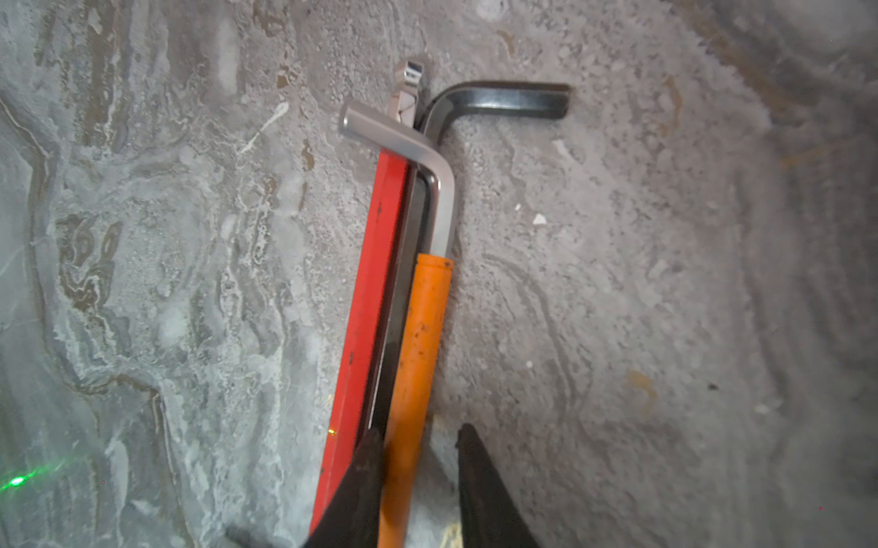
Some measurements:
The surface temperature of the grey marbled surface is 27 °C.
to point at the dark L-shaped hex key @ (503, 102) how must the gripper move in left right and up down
Right by 2.9 centimeters, up by 8.8 centimeters.
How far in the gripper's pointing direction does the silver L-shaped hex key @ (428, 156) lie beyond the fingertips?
About 3.9 centimeters.
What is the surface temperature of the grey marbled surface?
It is 27 °C.
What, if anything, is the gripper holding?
Nothing is clearly held.
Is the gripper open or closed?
The gripper is open.
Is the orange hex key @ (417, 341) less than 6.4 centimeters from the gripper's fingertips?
Yep.
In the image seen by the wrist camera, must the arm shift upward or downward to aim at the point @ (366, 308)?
Up.
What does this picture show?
Three hex keys, one with a red shaft, one dark and one with an orange sleeve, lie side by side on a grey marbled surface, with dark gripper tips at the bottom edge.
